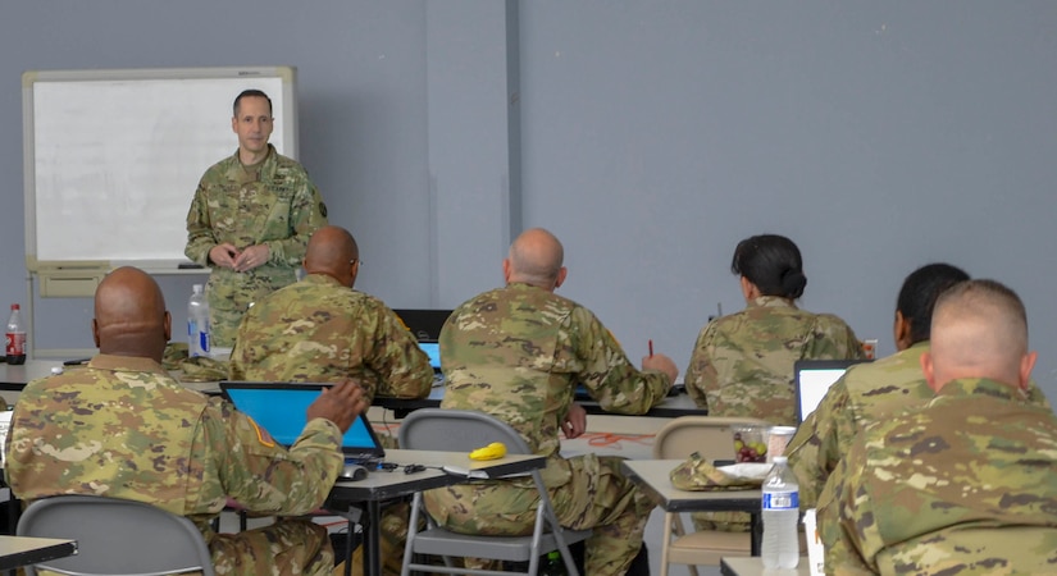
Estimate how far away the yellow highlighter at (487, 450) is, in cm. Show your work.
Edge pixels: (468, 454), (507, 449)
Physical size ≈ 8.8 cm
Size in the image = √((507 − 468)² + (454 − 449)²) = 39 px
Focal length ≈ 2710 px
Depth = focal length × physical size ÷ size in the image = 2710 × 8.8 ÷ 39 = 611.5 cm
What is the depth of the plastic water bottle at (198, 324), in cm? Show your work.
Edge pixels: (196, 284), (199, 356)
Physical size ≈ 29.1 cm
Size in the image = √((199 − 196)² + (356 − 284)²) = 72 px
Depth = focal length × physical size ÷ size in the image = 2710 × 29.1 ÷ 72 = 1095.3 cm
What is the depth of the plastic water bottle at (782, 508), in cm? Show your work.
Edge pixels: (780, 456), (779, 573)
Physical size ≈ 20.1 cm
Size in the image = √((780 − 779)² + (573 − 456)²) = 117 px
Depth = focal length × physical size ÷ size in the image = 2710 × 20.1 ÷ 117 = 465.6 cm
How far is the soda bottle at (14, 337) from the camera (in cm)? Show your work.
Edge pixels: (16, 303), (15, 364)
Physical size ≈ 24.6 cm
Size in the image = √((16 − 15)² + (364 − 303)²) = 61 px
Depth = focal length × physical size ÷ size in the image = 2710 × 24.6 ÷ 61 = 1092.9 cm
